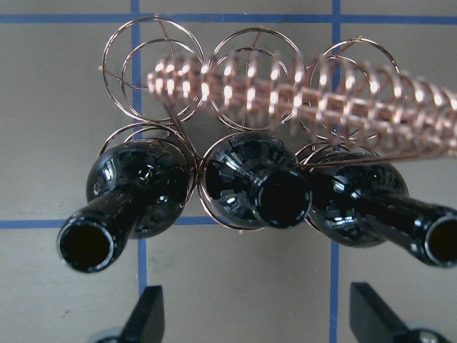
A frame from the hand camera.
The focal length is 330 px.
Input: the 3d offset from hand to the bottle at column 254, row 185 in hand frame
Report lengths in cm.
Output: left: 0.1, up: 5.3, back: 0.4
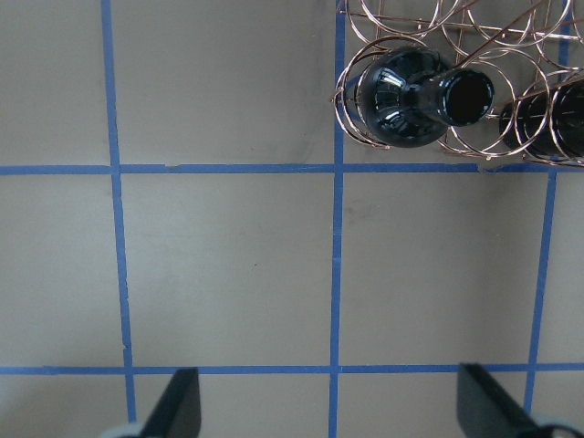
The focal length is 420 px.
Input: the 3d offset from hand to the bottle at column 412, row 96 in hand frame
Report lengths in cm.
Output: right: 6.0, up: 12.4, forward: 10.9
